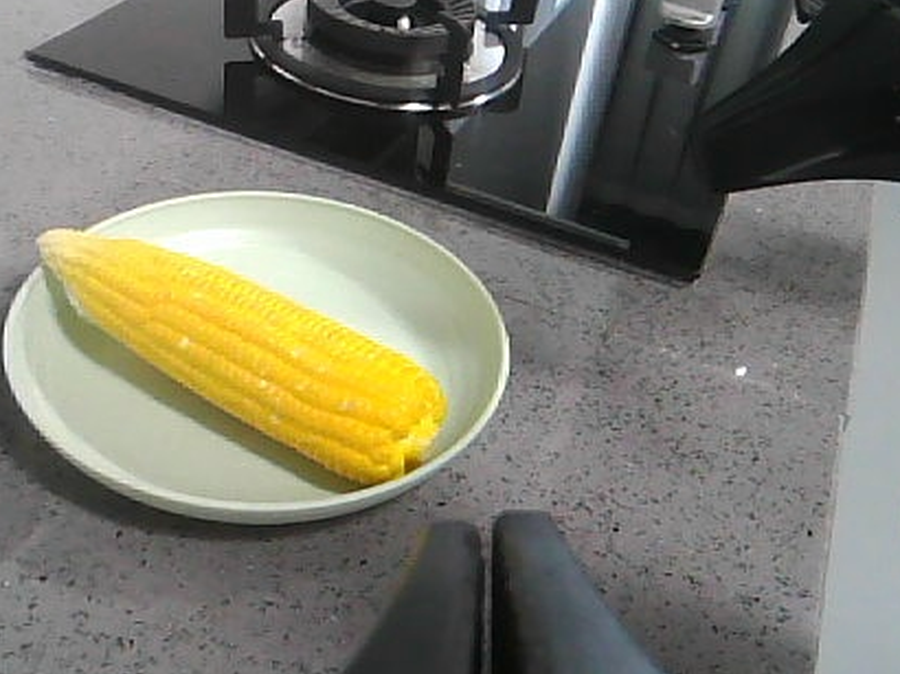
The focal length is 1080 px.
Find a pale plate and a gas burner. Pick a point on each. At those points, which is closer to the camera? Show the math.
Pale plate: at (113, 416), depth ≈ 38.9 cm
Gas burner: at (389, 38), depth ≈ 61.5 cm
Comparison: 38.9 < 61.5
Answer: pale plate
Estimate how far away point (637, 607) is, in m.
0.37
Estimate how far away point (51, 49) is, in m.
0.59
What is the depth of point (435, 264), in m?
0.48
